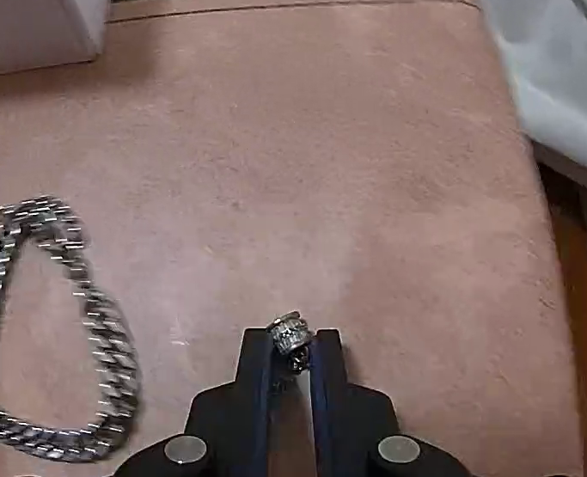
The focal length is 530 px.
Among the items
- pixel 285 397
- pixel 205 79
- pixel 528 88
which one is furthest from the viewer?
pixel 528 88

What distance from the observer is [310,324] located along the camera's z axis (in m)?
0.14

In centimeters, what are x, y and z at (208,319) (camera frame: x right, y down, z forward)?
(-2.2, 2.1, 13.6)

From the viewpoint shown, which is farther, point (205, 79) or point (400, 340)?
point (205, 79)

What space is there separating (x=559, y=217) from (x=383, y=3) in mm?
531

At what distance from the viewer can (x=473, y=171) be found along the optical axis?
0.15 meters

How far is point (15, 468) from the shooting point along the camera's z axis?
12.3cm

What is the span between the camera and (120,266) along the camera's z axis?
5.55 inches

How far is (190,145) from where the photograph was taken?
0.15m

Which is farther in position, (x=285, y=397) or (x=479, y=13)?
(x=479, y=13)

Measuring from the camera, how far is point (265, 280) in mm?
139

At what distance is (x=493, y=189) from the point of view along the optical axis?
14.6 cm

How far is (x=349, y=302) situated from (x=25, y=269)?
0.305 ft

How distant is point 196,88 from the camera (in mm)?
158

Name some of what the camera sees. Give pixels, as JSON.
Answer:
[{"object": "thick silver chain", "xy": [54, 332]}, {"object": "silver ring", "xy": [292, 338]}]

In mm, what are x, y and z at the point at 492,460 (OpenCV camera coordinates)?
(52, 58, 123)

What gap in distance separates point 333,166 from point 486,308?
2.30 inches

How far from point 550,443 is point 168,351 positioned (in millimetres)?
105
